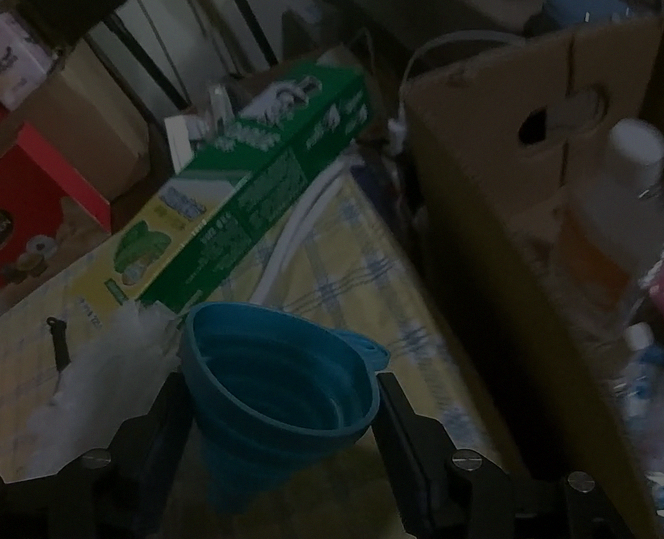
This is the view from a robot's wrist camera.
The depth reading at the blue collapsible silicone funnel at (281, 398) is five inches.
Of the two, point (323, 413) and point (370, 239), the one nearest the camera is point (323, 413).
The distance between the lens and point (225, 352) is five inches.
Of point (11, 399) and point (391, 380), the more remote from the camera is point (11, 399).
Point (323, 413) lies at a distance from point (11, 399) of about eleven inches.
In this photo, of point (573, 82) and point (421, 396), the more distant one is point (573, 82).
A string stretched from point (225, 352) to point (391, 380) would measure two inches.
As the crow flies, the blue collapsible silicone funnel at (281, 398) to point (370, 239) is five inches.
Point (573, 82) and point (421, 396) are nine inches apart.
